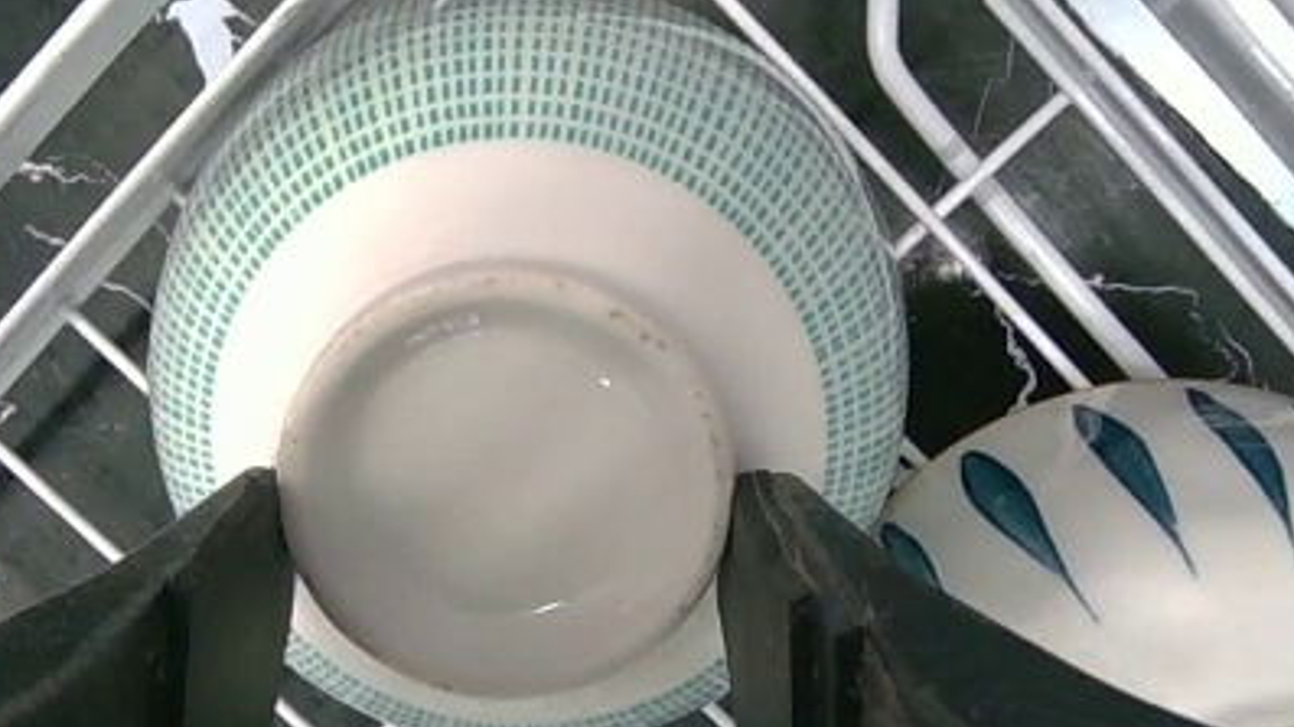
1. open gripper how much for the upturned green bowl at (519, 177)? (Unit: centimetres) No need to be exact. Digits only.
8
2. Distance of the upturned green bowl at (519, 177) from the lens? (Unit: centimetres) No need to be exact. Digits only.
14
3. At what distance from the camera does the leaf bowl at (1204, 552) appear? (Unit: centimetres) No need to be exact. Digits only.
17
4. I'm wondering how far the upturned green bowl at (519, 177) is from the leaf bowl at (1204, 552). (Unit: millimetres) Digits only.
105
